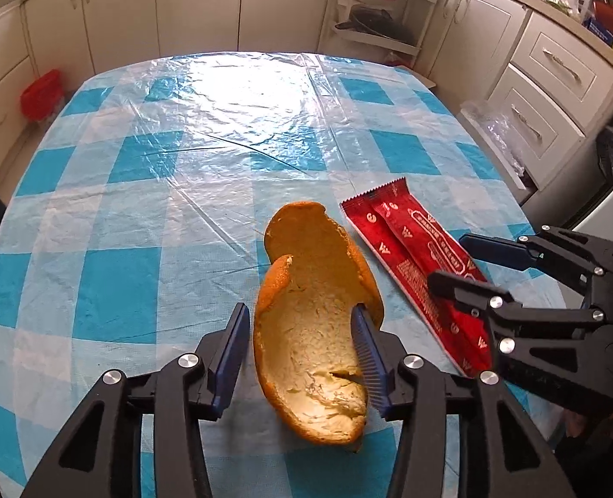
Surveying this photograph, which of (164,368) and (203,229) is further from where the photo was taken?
(203,229)

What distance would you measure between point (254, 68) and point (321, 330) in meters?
0.299

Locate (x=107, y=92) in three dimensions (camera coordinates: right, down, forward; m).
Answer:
(-0.230, -0.181, 0.205)

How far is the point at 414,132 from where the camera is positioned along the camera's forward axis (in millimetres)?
241

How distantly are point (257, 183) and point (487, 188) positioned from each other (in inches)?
8.75

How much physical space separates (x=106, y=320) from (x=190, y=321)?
50 millimetres

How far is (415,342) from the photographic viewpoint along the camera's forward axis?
134 millimetres

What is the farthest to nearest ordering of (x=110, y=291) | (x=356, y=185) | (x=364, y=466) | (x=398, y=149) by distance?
1. (x=398, y=149)
2. (x=356, y=185)
3. (x=110, y=291)
4. (x=364, y=466)

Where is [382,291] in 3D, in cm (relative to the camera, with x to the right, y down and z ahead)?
(4.3, 2.5, 14.7)

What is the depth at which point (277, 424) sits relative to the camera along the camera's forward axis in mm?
104

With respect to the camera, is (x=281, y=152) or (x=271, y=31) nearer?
(x=281, y=152)

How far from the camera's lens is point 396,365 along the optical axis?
0.254ft

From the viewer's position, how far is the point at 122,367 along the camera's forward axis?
0.331 feet

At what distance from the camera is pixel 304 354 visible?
10.2 centimetres

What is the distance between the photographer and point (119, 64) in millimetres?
796

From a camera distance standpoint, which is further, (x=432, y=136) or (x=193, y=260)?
(x=432, y=136)

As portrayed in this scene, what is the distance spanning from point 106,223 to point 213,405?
14.1 centimetres

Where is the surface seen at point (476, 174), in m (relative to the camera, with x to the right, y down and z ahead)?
(0.176, -0.075, 0.228)

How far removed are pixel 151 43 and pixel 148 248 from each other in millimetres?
1271

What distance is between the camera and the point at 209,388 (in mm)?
68

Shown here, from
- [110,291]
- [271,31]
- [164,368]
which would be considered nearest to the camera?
[164,368]

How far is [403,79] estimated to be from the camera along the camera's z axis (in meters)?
0.318

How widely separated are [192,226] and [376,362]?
125 millimetres
